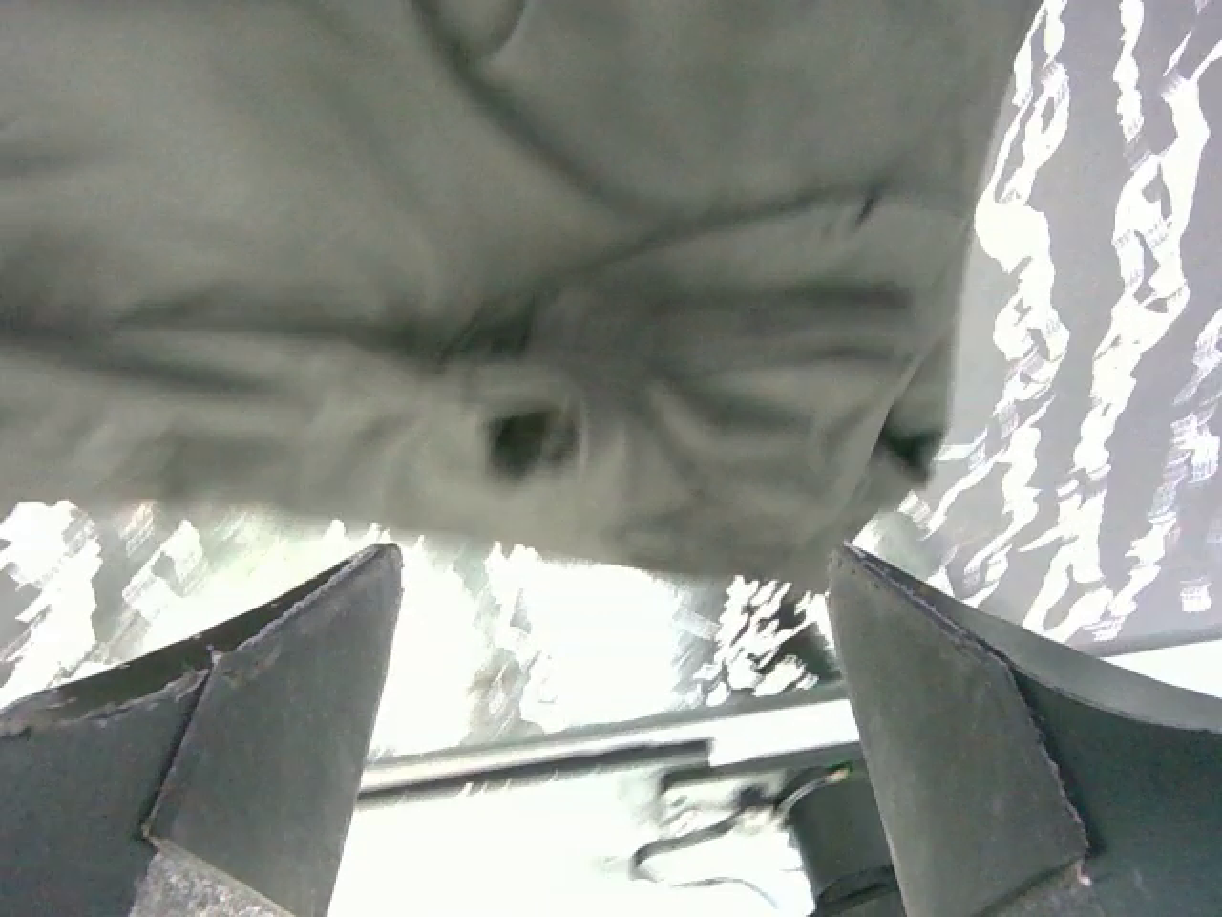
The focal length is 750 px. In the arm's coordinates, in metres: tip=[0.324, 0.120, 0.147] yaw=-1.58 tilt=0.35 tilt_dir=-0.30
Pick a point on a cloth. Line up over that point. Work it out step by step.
Cloth: at (583, 277)
Where the gripper would land: (574, 336)
Offset right in the image ≈ 0.005 m
Offset up in the image ≈ 0.017 m
Image right, in the arm's axes = (cos(yaw), sin(yaw)) = (cos(-1.58), sin(-1.58)) = (-0.009, -1.000)
Image up, in the arm's axes = (-sin(yaw), cos(yaw)) = (1.000, -0.009)
Move = offset right · image right + offset up · image up = 0.005 · (-0.009, -1.000) + 0.017 · (1.000, -0.009) = (0.017, -0.005) m
New position = tip + move = (0.324, 0.120) + (0.017, -0.005) = (0.341, 0.115) m
Length of the move = √(0.017² + (-0.005)²) = 0.018 m
Lined up already (within 0.02 m)? 0.018 < 0.02, so yes
